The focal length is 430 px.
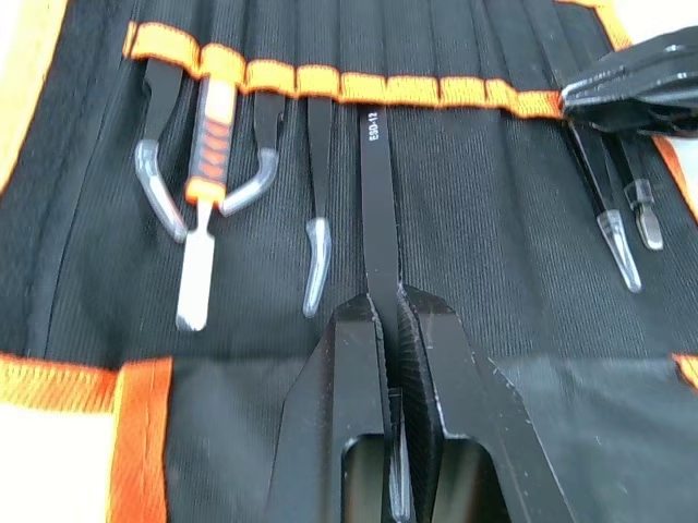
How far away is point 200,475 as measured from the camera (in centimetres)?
9.0

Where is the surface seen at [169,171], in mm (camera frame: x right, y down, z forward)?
(-50, -25, 118)

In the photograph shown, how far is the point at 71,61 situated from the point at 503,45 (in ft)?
0.50

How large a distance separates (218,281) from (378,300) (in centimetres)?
4.1

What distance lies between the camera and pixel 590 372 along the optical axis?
118 mm

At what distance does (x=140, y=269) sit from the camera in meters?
0.10

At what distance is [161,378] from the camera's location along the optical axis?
0.10m

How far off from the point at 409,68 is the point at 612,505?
14.3cm

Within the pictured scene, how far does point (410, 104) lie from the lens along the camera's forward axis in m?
0.15

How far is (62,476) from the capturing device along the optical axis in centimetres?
8.7

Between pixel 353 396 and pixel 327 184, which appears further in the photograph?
pixel 327 184

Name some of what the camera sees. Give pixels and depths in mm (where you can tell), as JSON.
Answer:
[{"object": "orange handle", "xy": [208, 165], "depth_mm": 119}, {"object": "black tweezers", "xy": [376, 208], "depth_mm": 126}, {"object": "orange slot band", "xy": [436, 89]}]

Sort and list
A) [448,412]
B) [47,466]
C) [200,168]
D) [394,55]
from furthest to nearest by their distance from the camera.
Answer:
[394,55]
[200,168]
[47,466]
[448,412]

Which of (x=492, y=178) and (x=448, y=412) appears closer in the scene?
(x=448, y=412)

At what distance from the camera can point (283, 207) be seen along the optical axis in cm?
12.2

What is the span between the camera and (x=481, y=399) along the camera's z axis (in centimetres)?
6.2

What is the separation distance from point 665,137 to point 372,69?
0.374 ft

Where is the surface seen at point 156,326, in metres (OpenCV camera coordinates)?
(-0.046, 0.015, 0.101)
